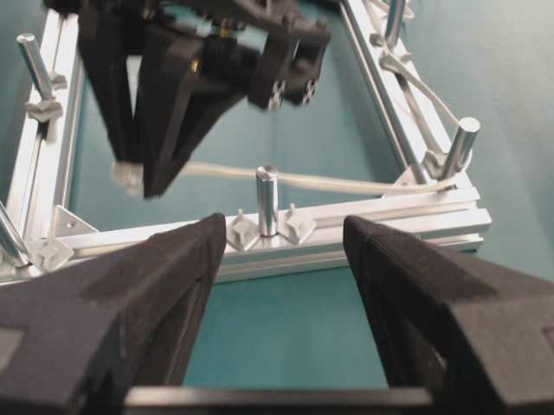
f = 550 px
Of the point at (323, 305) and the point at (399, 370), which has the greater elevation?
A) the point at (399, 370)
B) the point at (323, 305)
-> A)
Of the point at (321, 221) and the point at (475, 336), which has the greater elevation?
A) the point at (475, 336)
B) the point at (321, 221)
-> A)
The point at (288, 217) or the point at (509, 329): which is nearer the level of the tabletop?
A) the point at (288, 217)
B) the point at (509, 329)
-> A)
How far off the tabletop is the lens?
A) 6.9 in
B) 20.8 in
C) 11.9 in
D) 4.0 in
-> C)
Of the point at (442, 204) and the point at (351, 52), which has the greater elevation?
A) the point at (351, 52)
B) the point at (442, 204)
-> B)
